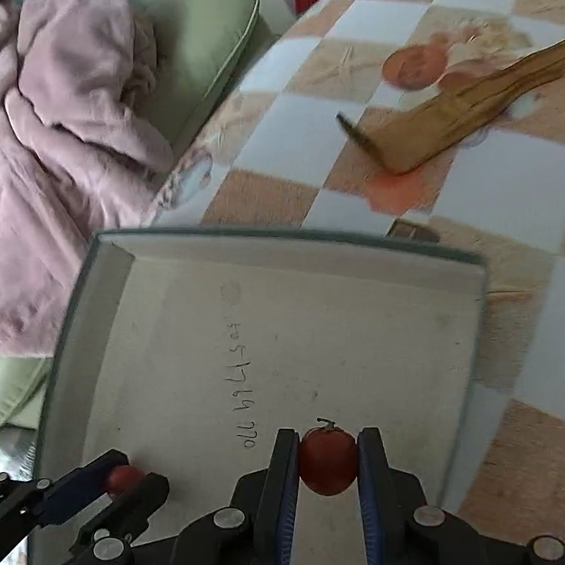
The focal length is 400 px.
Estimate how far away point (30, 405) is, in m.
0.567
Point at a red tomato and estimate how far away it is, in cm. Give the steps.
Location: (326, 447)
Edges: (309, 487), (347, 432)
Apparent span = sqrt((347 - 309)^2 + (487 - 432)^2) = 67 px
Physical span: about 2.1 cm
Depth = focal length * physical span / apparent span = 400 * 2.1 / 67 = 12.5 cm
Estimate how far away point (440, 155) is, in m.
0.184
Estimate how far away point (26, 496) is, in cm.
13.6
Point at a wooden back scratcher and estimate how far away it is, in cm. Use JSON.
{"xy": [416, 135], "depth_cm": 18.5}
